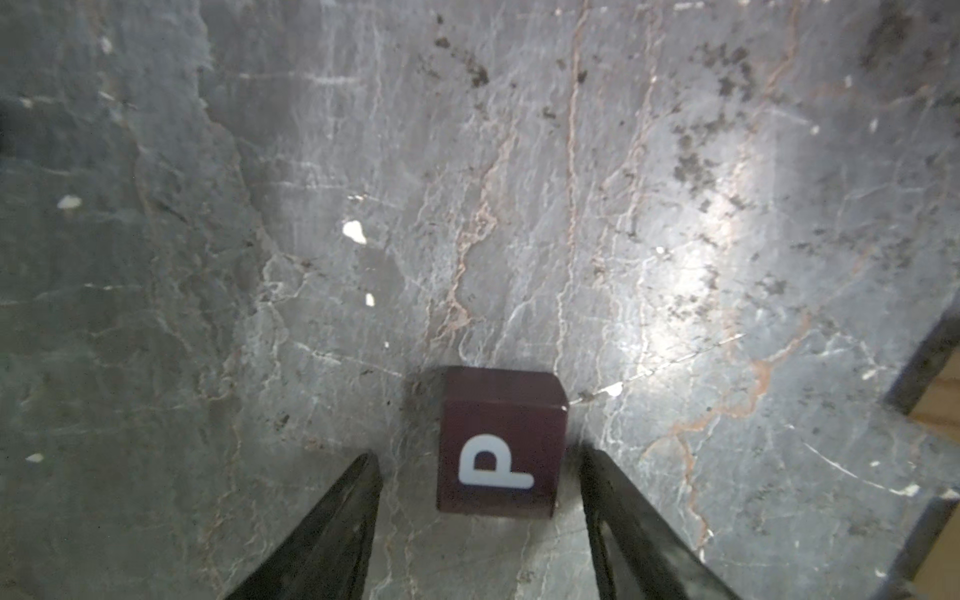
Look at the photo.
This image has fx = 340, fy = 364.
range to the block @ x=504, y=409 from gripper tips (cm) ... 3.1
